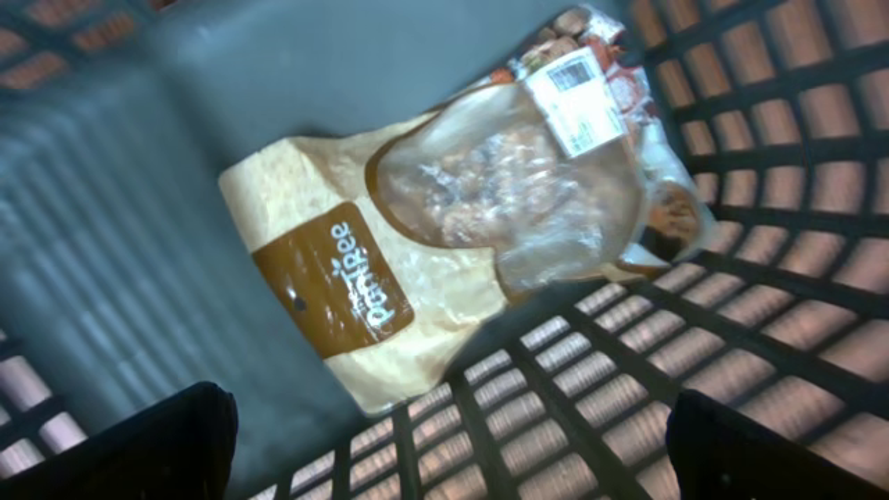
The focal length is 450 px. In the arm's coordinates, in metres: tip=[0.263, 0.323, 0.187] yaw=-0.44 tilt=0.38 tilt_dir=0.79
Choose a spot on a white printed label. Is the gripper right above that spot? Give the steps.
White printed label: at (570, 89)
Spot straight below the gripper: (410, 294)
Offset right in the picture: about 0.076 m
Offset up in the picture: about 0.100 m
Picture right, in the arm's axes = (cos(yaw), sin(yaw)) = (cos(-0.44), sin(-0.44)) = (0.905, -0.426)
Picture up, in the arm's axes = (-sin(yaw), cos(yaw)) = (0.426, 0.905)
Move = offset right * picture right + offset up * picture up = 0.076 * (0.905, -0.426) + 0.100 * (0.426, 0.905) = (0.111, 0.058) m
Goal = tip + move = (0.263, 0.323) + (0.111, 0.058) = (0.374, 0.381) m
Length of the move = sqrt(0.111^2 + 0.058^2) = 0.125 m
Lined up (within 0.02 m)? 0.125 >= 0.02, so no
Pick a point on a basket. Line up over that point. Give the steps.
Basket: at (754, 328)
Spot straight below the gripper: (410, 294)
Offset right in the picture: about 0.127 m
Offset up in the picture: about -0.001 m
Picture right, in the arm's axes = (cos(yaw), sin(yaw)) = (cos(-0.44), sin(-0.44)) = (0.905, -0.426)
Picture up, in the arm's axes = (-sin(yaw), cos(yaw)) = (0.426, 0.905)
Move = offset right * picture right + offset up * picture up = 0.127 * (0.905, -0.426) + (-0.001) * (0.426, 0.905) = (0.115, -0.055) m
Goal = tip + move = (0.263, 0.323) + (0.115, -0.055) = (0.378, 0.268) m
Length of the move = sqrt(0.115^2 + (-0.055)^2) = 0.127 m
Lined up already (within 0.02 m)? 0.127 >= 0.02, so no
